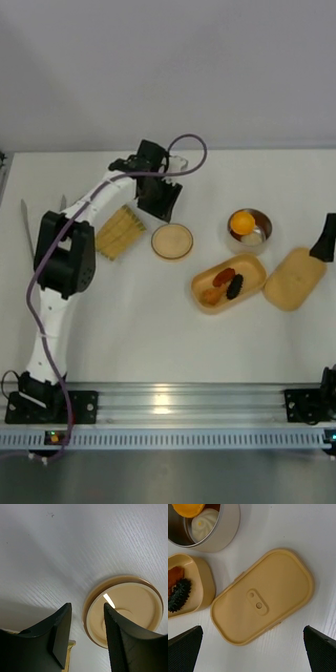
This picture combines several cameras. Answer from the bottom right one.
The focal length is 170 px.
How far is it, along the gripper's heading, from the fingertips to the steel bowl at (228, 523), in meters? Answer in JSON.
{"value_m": 0.164}

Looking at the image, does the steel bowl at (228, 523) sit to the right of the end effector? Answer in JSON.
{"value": false}

